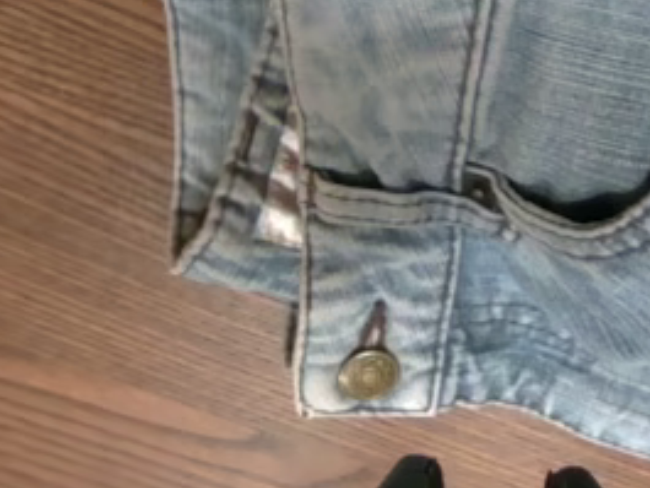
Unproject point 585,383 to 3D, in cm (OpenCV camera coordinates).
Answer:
(7.6, 4.1, 22.6)

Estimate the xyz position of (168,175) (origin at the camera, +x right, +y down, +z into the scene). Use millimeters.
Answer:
(-44, -20, 244)

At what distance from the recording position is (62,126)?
9.59 inches

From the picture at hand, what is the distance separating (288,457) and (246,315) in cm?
6.1

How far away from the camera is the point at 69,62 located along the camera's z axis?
0.233 m

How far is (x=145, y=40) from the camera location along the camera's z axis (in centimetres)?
22.4

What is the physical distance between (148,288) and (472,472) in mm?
125

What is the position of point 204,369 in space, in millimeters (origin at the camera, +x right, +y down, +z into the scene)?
(-38, 41, 280)

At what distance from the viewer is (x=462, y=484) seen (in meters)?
0.282

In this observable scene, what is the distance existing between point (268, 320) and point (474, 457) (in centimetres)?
8.6

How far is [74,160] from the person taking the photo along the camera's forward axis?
0.249 m

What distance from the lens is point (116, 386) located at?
29.2 centimetres

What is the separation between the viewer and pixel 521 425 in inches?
10.35

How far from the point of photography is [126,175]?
0.811 ft

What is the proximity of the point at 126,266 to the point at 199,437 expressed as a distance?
71 mm

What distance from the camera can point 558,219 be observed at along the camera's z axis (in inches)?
7.36
